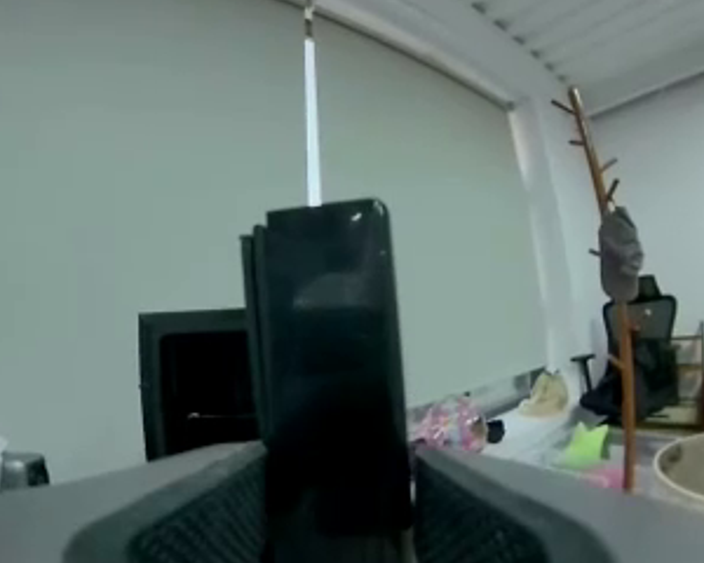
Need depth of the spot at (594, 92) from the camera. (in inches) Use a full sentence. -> The spot at (594, 92) appears at a camera distance of 104.2 inches.
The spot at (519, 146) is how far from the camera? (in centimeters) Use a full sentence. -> The depth of the spot at (519, 146) is 240.9 centimeters.
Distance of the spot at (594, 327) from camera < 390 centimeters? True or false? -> true
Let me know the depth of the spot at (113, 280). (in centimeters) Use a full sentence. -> Looking through the camera, the spot at (113, 280) is about 95.1 centimeters away.
